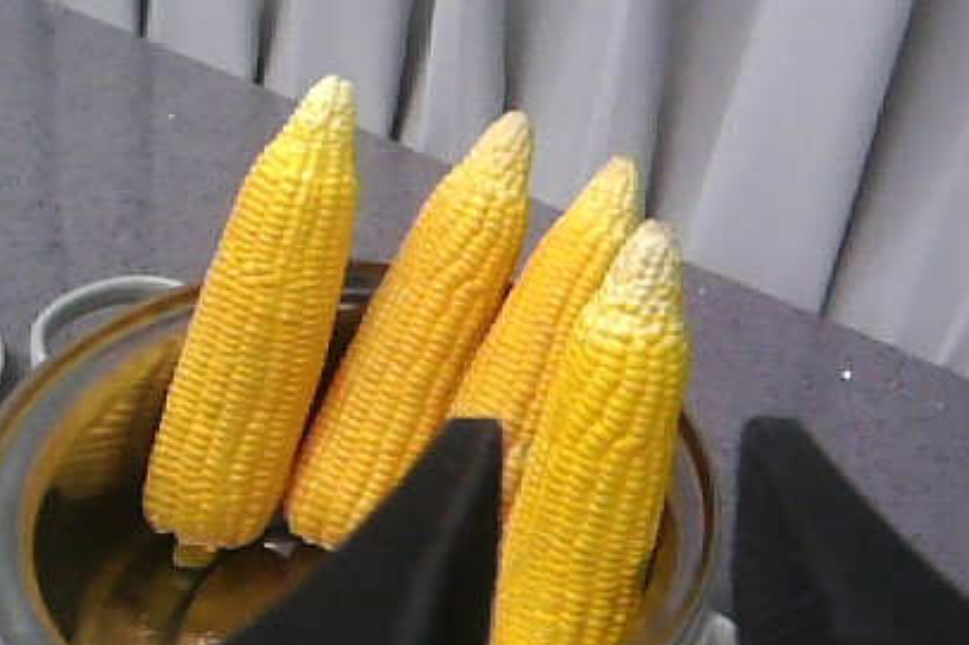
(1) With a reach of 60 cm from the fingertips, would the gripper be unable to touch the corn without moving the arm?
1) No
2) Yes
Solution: 1
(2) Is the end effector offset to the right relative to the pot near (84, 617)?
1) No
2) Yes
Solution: 2
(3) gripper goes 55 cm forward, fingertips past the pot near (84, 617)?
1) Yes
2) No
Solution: 1
